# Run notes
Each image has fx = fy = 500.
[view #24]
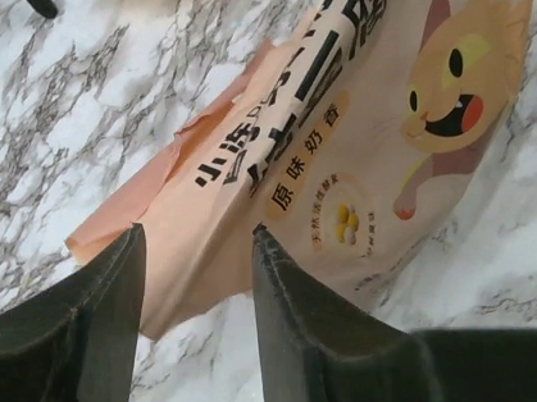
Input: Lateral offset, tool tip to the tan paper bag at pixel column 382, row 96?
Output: right by 2.7 inches
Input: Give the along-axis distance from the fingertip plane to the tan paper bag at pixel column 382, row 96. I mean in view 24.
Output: roughly 2.7 inches
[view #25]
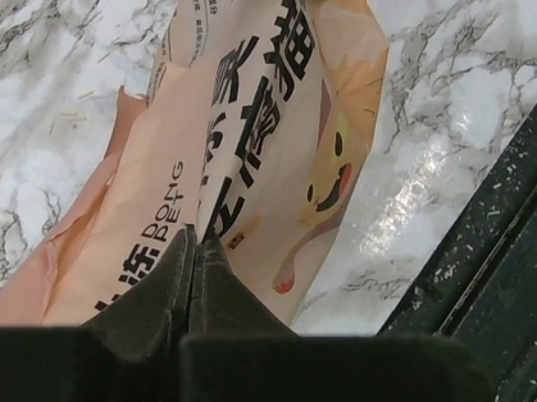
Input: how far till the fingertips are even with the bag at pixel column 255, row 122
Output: roughly 1.2 inches
